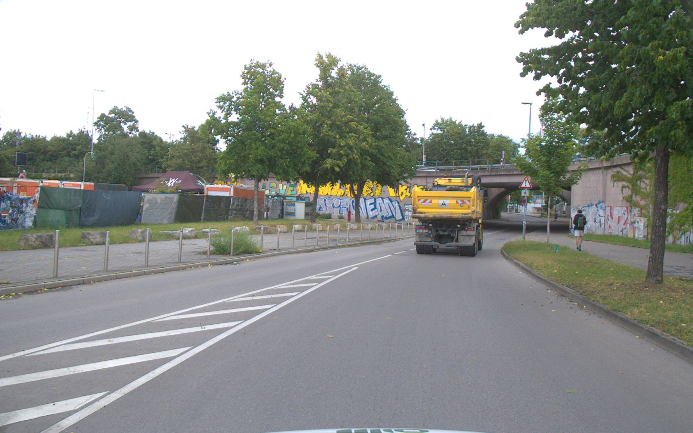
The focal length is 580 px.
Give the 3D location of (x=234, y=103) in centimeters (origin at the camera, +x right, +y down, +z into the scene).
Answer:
(-734, -654, 3644)

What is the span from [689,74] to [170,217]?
102 ft

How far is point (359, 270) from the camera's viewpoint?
16565 mm

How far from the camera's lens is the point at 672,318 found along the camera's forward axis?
7823mm

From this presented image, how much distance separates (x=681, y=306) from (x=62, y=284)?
35.3ft

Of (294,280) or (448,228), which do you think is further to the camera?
(448,228)

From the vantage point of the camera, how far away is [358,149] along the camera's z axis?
4206cm

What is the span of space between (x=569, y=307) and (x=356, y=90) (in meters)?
40.5

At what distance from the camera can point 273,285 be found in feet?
40.7

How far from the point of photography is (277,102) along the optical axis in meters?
38.5

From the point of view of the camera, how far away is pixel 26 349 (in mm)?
6257

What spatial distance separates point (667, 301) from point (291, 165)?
29.3m

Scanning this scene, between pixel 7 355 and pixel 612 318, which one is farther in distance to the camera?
pixel 612 318

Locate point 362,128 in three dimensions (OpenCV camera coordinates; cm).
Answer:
(82, -615, 4431)

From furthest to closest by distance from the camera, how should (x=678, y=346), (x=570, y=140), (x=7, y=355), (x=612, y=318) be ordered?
(x=570, y=140) > (x=612, y=318) > (x=678, y=346) > (x=7, y=355)

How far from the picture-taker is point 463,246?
76.7 ft

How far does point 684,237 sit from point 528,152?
13.0 meters

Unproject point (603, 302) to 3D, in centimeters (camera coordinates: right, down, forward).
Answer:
(428, 145, 993)

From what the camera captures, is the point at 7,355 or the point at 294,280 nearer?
the point at 7,355

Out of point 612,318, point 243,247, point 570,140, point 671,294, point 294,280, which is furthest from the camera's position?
point 570,140

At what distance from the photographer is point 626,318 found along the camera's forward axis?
8628 millimetres

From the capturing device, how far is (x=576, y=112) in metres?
11.6

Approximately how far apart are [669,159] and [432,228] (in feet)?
41.9
